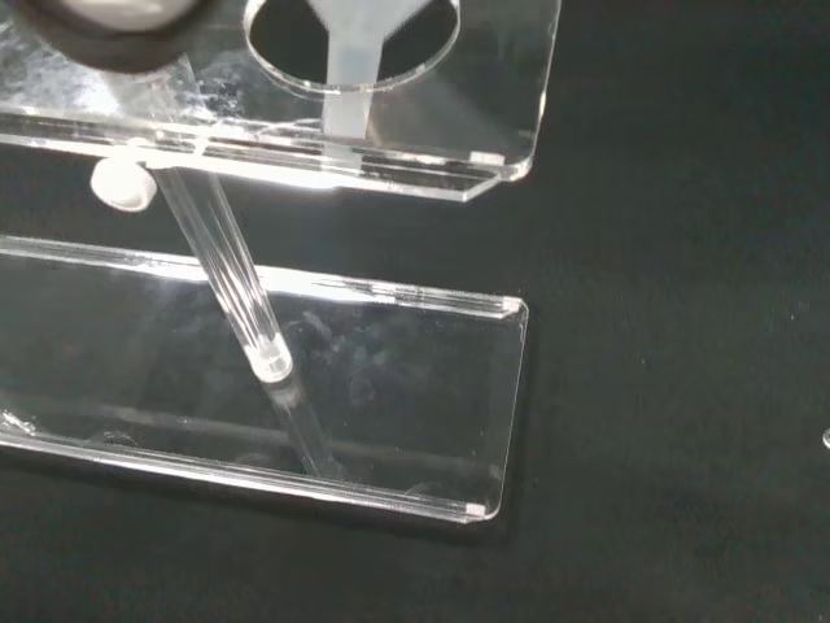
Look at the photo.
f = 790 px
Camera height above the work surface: 289 millimetres
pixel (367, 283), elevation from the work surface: 0 millimetres
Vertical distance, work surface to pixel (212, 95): 178 millimetres
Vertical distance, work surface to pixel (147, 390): 0 millimetres
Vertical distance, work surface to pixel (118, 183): 150 millimetres
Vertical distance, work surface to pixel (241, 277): 73 millimetres
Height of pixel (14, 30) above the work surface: 179 millimetres
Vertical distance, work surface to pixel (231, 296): 65 millimetres
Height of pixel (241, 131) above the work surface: 177 millimetres
